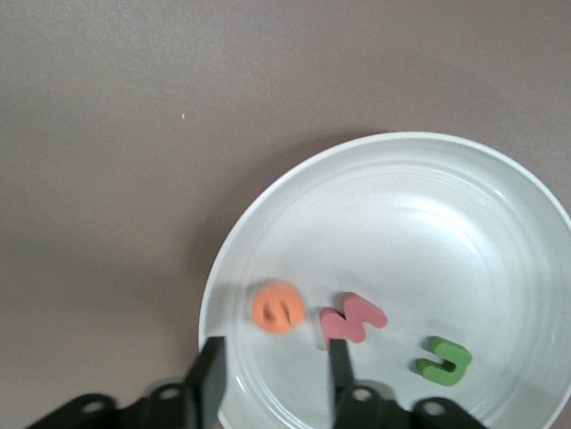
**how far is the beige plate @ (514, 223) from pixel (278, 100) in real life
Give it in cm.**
13.6

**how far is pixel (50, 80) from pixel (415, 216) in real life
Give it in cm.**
19.2

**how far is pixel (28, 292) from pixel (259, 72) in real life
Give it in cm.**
16.2

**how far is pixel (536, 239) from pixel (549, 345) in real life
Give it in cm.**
6.0

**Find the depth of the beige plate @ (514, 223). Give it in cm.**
20.4

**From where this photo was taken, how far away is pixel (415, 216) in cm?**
21.0

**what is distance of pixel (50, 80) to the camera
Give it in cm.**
19.8

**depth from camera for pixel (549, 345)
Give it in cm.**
21.2

